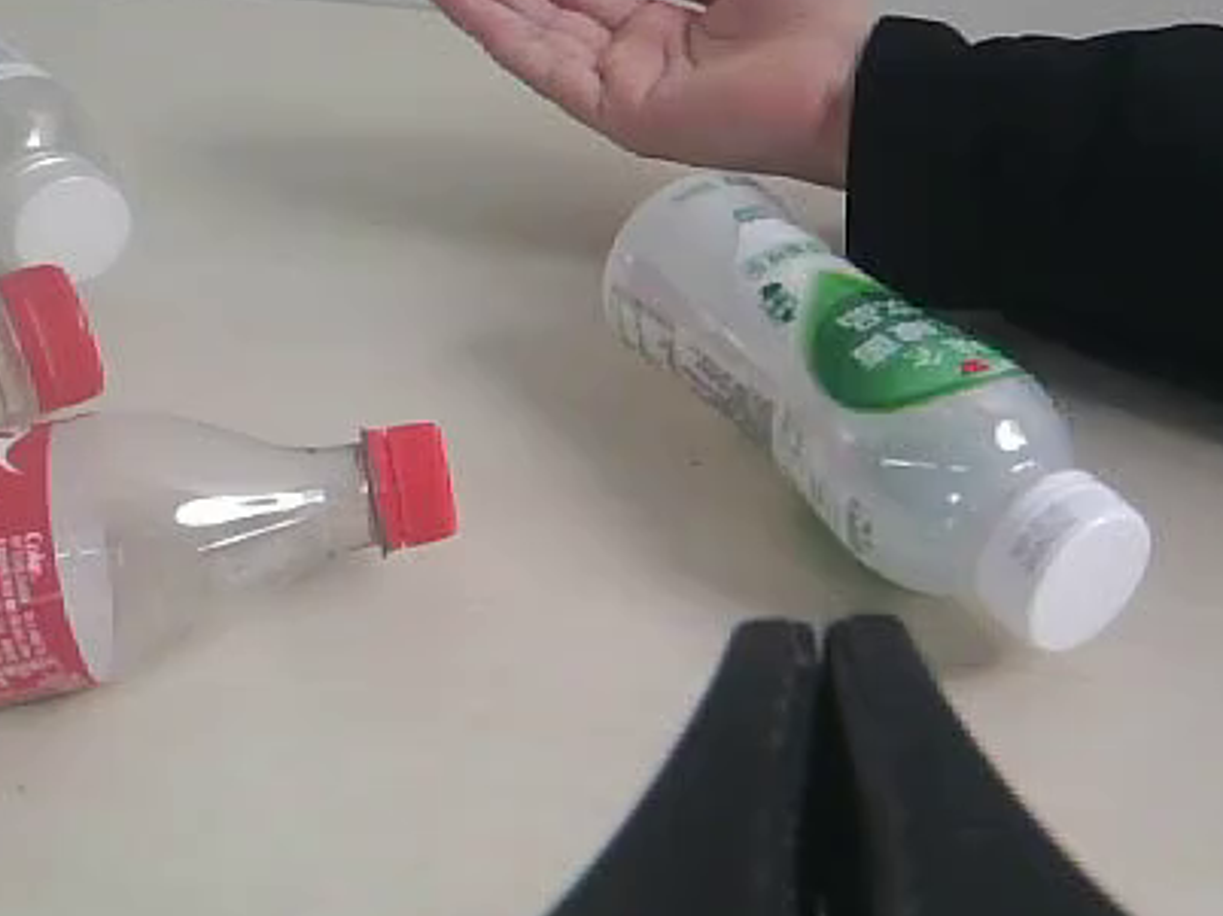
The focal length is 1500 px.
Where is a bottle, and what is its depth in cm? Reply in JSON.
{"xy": [917, 439], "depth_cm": 36.1}
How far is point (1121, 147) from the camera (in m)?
0.410
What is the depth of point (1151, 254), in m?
0.413
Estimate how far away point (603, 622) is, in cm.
38.7
